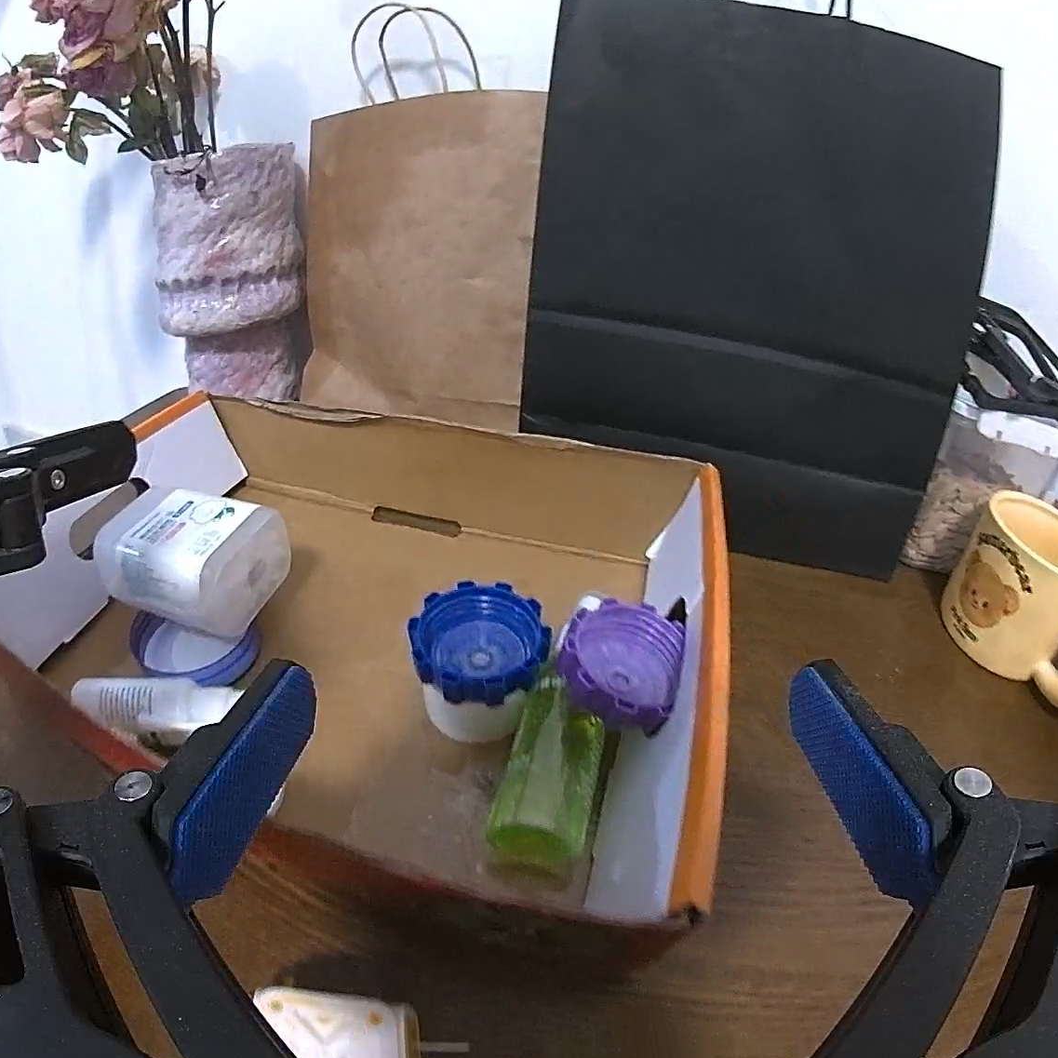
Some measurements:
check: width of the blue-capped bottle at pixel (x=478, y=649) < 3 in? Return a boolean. True
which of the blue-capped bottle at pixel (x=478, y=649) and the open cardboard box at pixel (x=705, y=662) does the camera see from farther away It would be the blue-capped bottle.
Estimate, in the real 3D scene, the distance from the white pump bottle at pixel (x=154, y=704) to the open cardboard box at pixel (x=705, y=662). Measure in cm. Around 20.5 cm.
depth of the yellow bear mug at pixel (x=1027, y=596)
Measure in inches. About 8.7 in.
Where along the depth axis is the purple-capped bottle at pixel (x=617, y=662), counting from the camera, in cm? About 19.1 cm.
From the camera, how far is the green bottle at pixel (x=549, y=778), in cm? About 17.0 cm.
